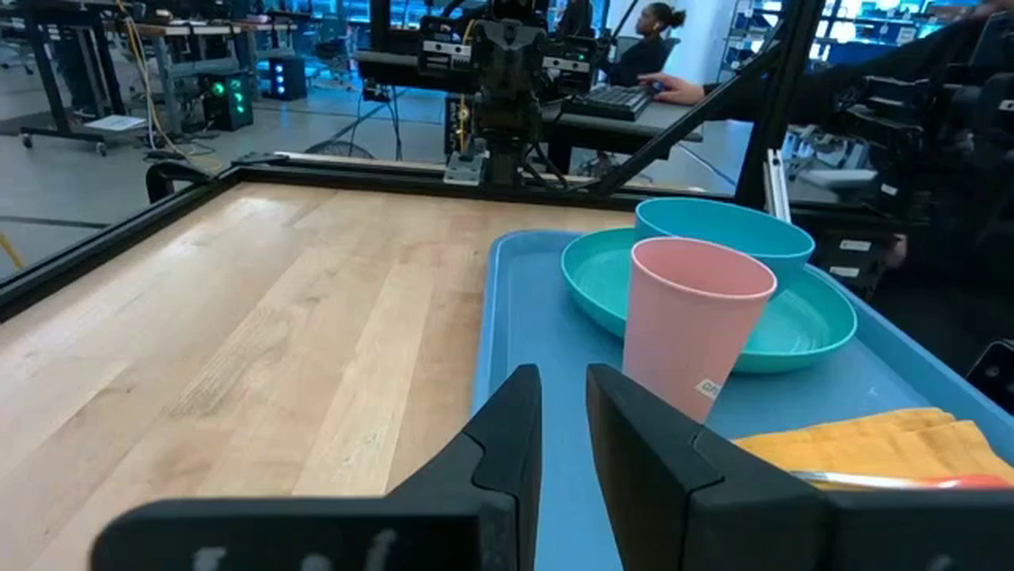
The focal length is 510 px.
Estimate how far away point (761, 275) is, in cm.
30.3
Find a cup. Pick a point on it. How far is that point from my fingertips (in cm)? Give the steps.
Where the fingertips would meet: at (558, 380), depth ~ 11.0 cm
Cup: at (720, 308), depth ~ 27.1 cm
Ahead = object depth - fingertip depth = 27.1 - 11.0 = 16.1 cm
Right of the fingertips ~ 10.0 cm
Down from the fingertips ~ -1.0 cm
Straight-line distance = sqrt(ahead**2 + right**2 + down**2) = sqrt(16.1**2 + 10.0**2 + (-1.0)**2) = 19.0 cm
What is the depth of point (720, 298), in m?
0.268
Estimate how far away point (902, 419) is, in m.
0.339
